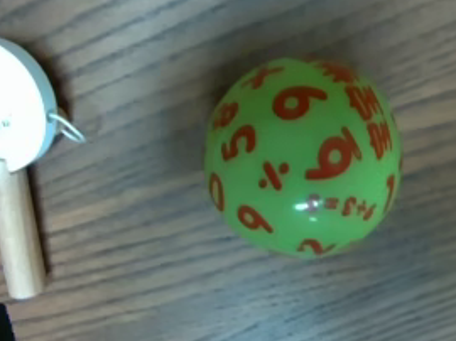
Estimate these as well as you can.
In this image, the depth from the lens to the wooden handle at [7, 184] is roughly 20.6 cm.
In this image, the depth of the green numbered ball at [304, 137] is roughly 15.3 cm.
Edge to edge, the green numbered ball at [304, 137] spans 5.9 cm.
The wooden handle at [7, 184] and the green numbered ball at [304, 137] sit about 12.2 cm from each other.
